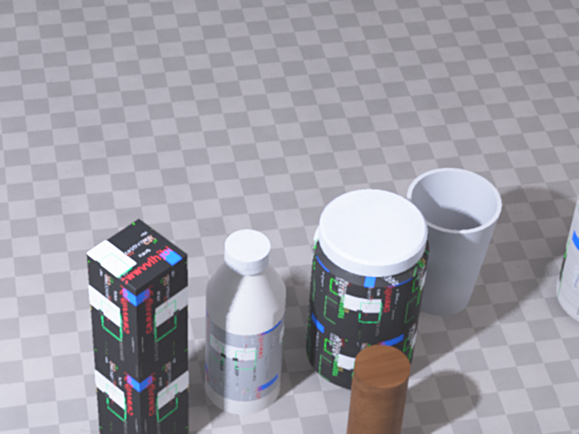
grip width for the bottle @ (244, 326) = 5cm
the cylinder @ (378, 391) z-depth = 101cm
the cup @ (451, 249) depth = 110cm
